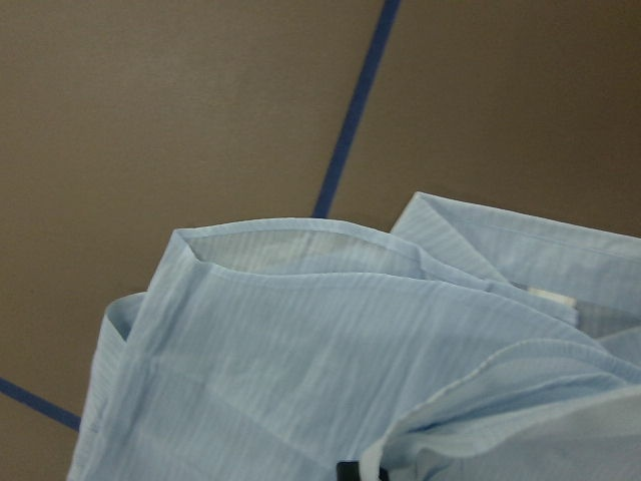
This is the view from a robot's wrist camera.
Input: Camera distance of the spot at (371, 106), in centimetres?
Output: Close to 29.3cm.
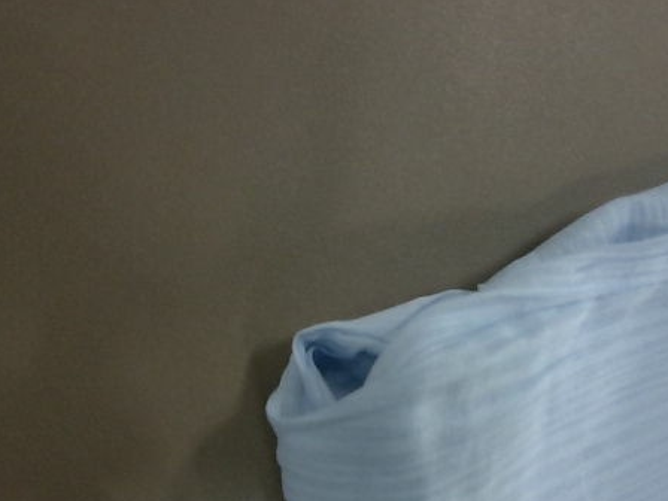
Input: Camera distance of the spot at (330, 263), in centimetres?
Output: Close to 17.0cm.
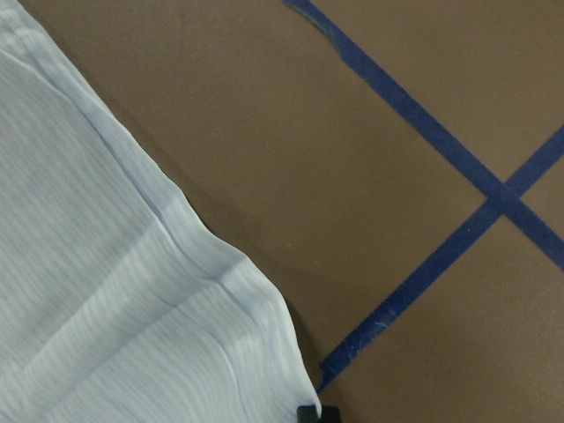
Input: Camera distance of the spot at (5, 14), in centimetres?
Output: Close to 21.1cm.
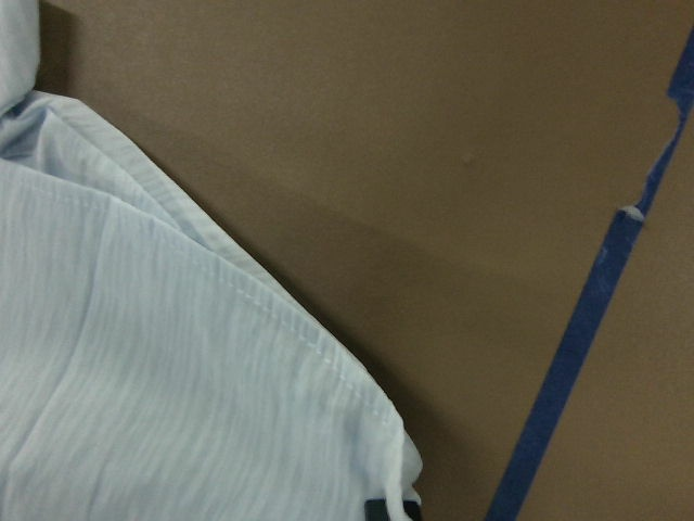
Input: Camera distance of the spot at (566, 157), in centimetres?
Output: Close to 17.6cm.
